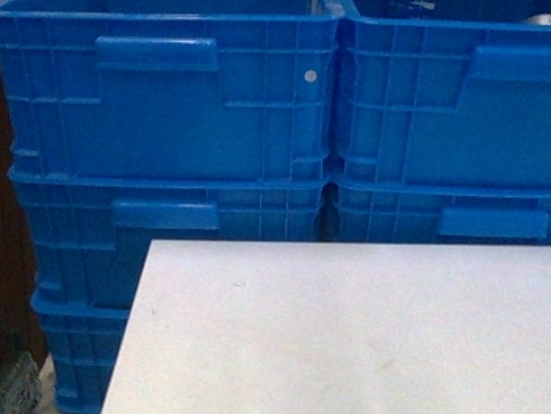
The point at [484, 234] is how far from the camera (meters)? 0.631 m
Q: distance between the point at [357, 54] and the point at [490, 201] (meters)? 0.201 m
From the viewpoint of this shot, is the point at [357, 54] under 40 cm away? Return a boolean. false
